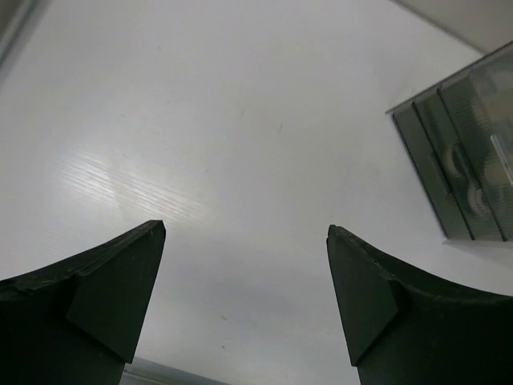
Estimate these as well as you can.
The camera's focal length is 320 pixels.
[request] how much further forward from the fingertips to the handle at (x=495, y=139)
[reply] About 22.5 cm along the axis.
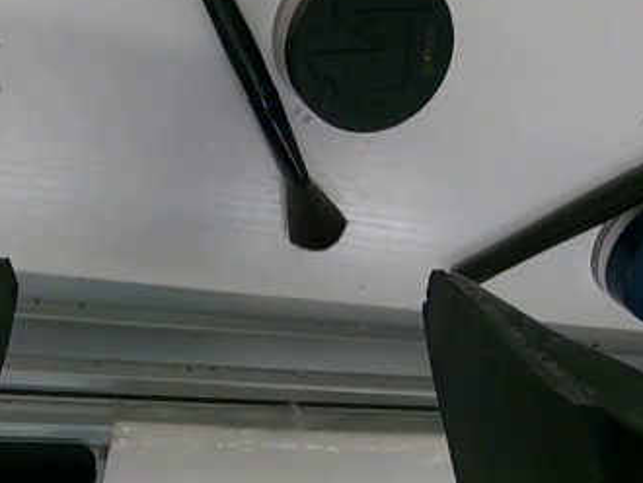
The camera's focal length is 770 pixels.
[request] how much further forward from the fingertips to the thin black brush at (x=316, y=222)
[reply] About 11.2 cm along the axis.
